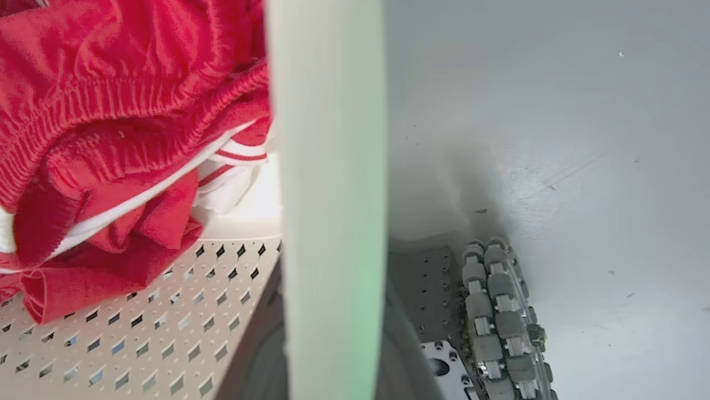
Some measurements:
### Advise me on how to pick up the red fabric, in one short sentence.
Pinch a loose fold of the cloth and lift it slowly so it doesn't snag on the basket.

### distance from camera to the grey floor located at <632, 128>?
40.1 cm

### distance the grey floor located at <632, 128> and pixel <490, 369>
25.4 cm

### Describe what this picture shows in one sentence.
Red clothing with white trim lies in a cream basket with diamond-shaped holes, beside a plain grey surface, with a blurry pale vertical bar in front and grey robot parts at the bottom.

